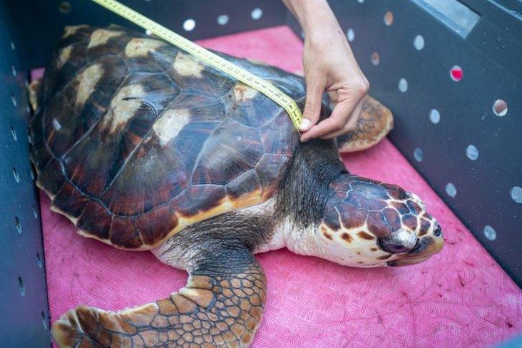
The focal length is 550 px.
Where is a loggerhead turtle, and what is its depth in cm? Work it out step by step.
Location: (199, 197)
Edges: (33, 120), (416, 262)
Apparent span = sqrt((416 - 33)**2 + (262 - 120)**2) = 408 px
Actual span ~ 49.0 cm
Distance = focal length * actual span / apparent span = 550 * 49.0 / 408 = 66.1 cm
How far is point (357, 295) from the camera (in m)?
0.688
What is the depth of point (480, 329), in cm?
65.9
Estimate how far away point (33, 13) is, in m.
0.851
